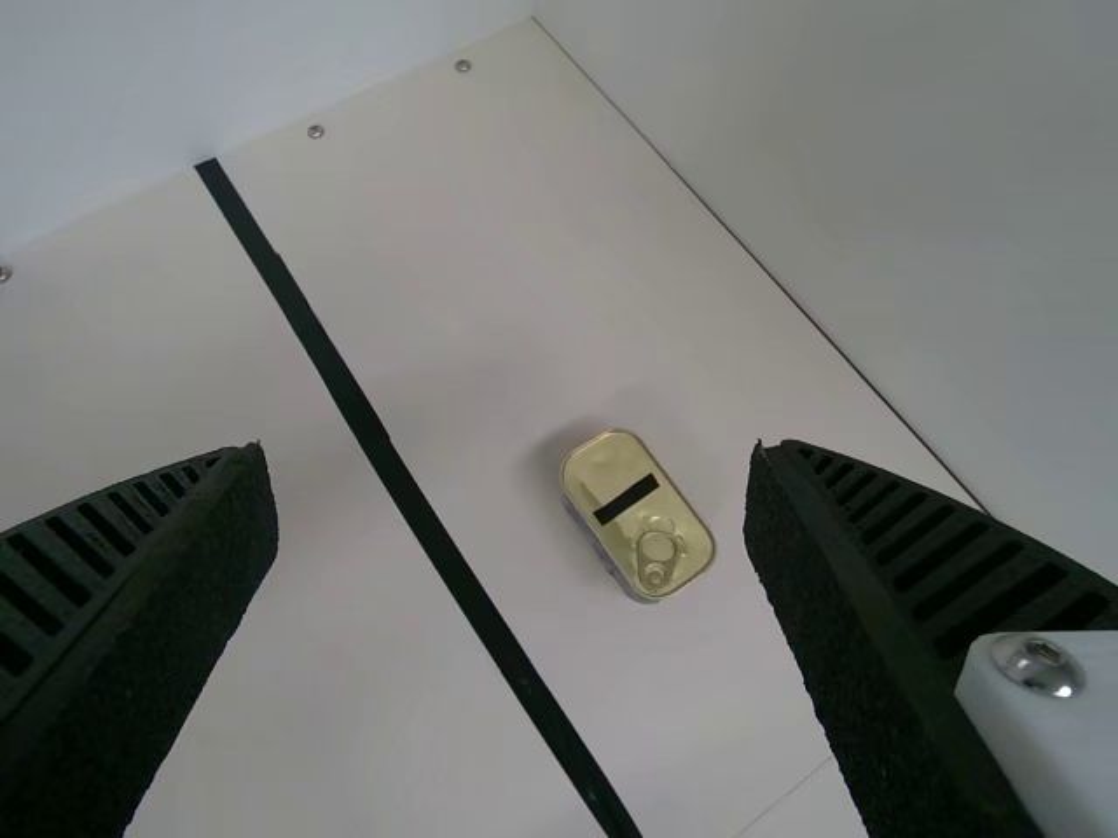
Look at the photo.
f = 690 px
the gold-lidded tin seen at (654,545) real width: 5.8 centimeters
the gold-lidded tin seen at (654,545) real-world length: 10.0 centimeters
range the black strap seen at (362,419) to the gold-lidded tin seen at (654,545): 21.4 centimeters
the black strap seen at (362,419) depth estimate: 46.7 centimeters
